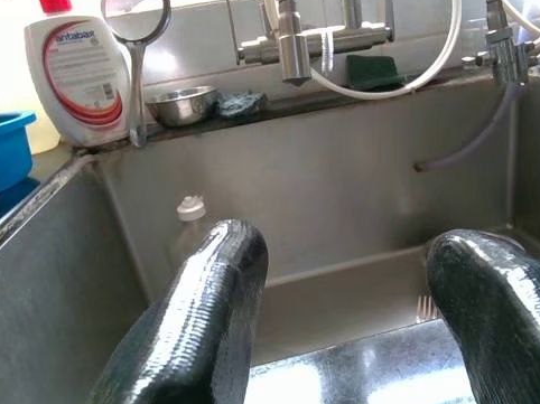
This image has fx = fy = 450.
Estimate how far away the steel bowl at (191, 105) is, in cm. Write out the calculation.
True span ≈ 7.6 cm
Endpoints: (151, 114), (217, 101)
Span in pixels = √((217 - 151)² + (114 - 101)²) = 67 px
Depth = focal length · true span / span in pixels = 450 · 7.6 / 67 = 51.0 cm
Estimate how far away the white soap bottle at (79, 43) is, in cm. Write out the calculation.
True span ≈ 8.7 cm
Endpoints: (28, 62), (110, 32)
Span in pixels = √((110 - 28)² + (62 - 32)²) = 87 px
Depth = focal length · true span / span in pixels = 450 · 8.7 / 87 = 45.0 cm
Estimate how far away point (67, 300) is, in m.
0.35
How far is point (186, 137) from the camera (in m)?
0.51
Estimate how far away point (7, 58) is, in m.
0.46
